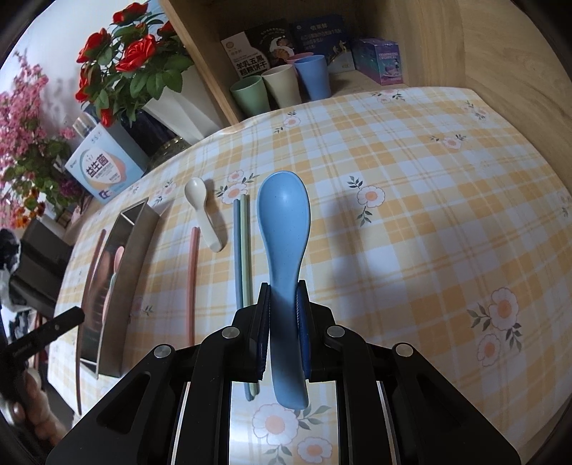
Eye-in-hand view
Prompt: Is the yellow checked cloth at (429, 186) nearer the camera than the spot at (305, 291) is? (yes/no)
Response: No.

Prompt: Which is more close to camera, the spot at (452, 344) or the spot at (419, 174)?
Response: The spot at (452, 344).

Prompt: More than 430 mm between the camera and the spot at (359, 268)? (yes/no)
Response: No.

Prompt: Find the depth of the spot at (353, 262).
Response: 186 mm.

